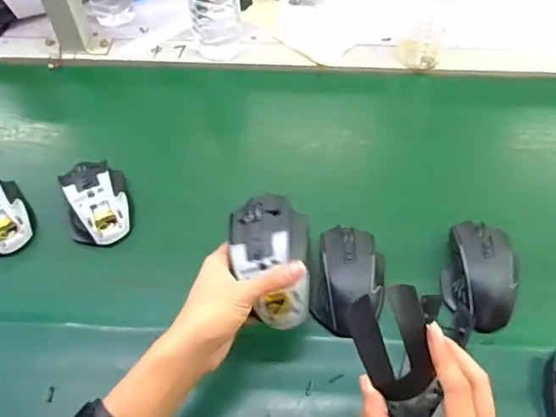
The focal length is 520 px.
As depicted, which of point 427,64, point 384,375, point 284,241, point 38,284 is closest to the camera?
point 384,375

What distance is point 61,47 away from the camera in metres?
0.760

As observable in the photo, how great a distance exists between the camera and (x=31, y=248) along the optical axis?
0.586 m

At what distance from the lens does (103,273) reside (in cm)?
56.7

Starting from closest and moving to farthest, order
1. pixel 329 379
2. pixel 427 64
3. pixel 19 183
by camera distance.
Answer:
pixel 329 379
pixel 19 183
pixel 427 64

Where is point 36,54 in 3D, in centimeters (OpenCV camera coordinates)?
(-35.1, -22.4, 75.2)

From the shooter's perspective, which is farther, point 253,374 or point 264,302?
point 253,374

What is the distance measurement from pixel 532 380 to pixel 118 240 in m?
0.444

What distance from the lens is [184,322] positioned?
0.399m

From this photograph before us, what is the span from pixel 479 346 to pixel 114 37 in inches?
25.86

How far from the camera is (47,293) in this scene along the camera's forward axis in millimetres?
556

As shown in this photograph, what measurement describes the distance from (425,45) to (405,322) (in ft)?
1.583

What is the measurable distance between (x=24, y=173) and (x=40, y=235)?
108mm

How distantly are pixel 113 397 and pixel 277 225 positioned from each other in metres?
0.187

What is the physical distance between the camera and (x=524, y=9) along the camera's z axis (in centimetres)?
82.8

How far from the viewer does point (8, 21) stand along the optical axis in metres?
0.803

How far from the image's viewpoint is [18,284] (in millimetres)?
563

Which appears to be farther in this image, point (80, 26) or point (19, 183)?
point (80, 26)

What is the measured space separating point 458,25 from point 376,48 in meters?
0.147

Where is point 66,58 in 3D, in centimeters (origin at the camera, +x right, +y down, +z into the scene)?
(-31.2, -22.1, 76.2)

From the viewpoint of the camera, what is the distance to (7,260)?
0.576 metres

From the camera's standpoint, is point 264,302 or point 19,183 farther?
point 19,183

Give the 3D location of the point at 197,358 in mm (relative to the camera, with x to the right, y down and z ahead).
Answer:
(-62, 116, 399)
